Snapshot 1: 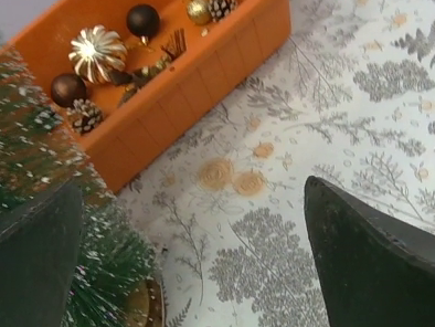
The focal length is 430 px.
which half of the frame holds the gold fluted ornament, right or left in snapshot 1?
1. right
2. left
2
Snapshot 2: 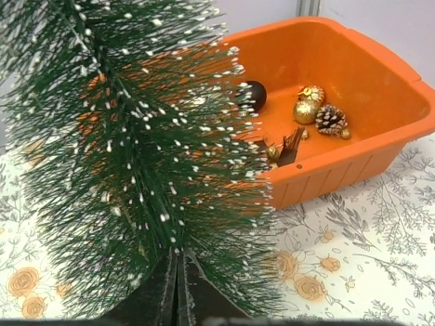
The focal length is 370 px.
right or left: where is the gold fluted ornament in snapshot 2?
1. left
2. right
2
